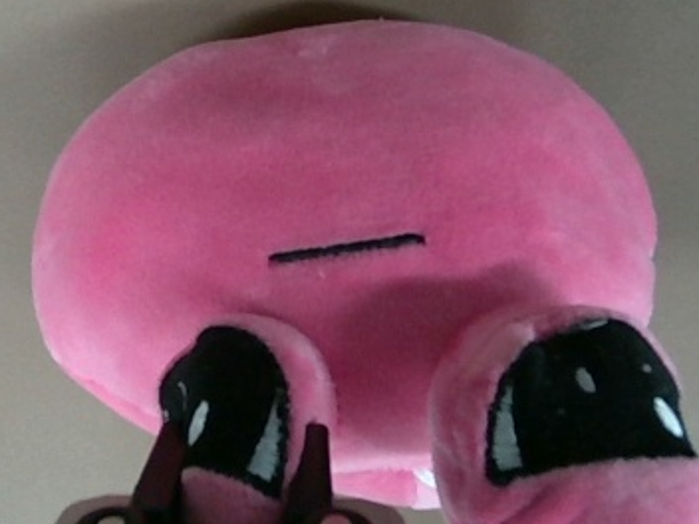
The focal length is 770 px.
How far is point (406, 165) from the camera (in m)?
0.18
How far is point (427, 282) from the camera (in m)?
0.17
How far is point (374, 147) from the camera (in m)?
0.18
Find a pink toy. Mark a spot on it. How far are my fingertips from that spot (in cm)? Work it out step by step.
Where the fingertips would meet: at (241, 495), depth ≈ 16.4 cm
Pink toy: at (400, 217), depth ≈ 17.6 cm
Ahead = object depth - fingertip depth = 17.6 - 16.4 = 1.2 cm
Right of the fingertips ≈ 3.5 cm
Down from the fingertips ≈ -5.9 cm
Total distance = √(ahead² + right² + down²) = √(1.2² + 3.5² + (-5.9)²) = 7.0 cm
